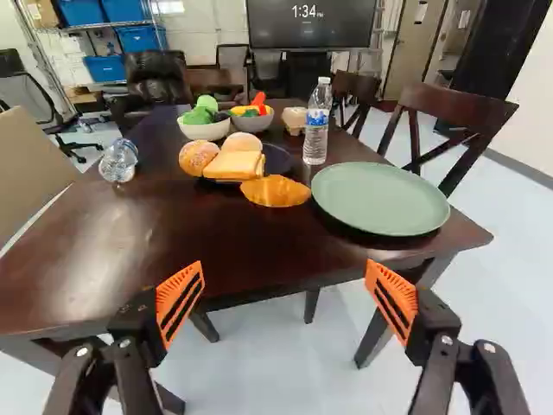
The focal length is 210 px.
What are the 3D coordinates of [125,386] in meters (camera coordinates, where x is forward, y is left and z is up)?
(0.085, 0.067, -0.071)

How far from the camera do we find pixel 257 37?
8.220 feet

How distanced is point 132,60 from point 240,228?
10.160ft

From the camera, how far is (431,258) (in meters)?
0.367

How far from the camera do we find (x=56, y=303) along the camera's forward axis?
0.803 ft

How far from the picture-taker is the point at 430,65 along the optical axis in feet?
13.827

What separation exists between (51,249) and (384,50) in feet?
18.010

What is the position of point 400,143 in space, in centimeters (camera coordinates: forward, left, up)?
(261.5, -147.8, 95.3)

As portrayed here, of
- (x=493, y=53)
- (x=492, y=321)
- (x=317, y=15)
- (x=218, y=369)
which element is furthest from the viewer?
(x=317, y=15)

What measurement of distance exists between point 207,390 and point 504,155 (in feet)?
11.294

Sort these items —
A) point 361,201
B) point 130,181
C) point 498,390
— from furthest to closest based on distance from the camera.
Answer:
1. point 130,181
2. point 361,201
3. point 498,390

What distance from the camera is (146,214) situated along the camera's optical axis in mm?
379

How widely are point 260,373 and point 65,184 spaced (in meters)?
0.986

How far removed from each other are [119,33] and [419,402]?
3.732 meters

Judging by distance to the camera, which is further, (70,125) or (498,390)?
(70,125)

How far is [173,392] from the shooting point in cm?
73.0

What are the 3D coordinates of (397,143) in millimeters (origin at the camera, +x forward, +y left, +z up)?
(2641, -1447, 974)

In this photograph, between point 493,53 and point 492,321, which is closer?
point 492,321

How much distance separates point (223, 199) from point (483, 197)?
87.56 inches

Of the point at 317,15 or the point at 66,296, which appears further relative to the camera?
the point at 317,15

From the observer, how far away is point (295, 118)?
2.247ft

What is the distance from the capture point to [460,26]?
12.816 ft

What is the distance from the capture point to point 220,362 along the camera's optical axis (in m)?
0.801
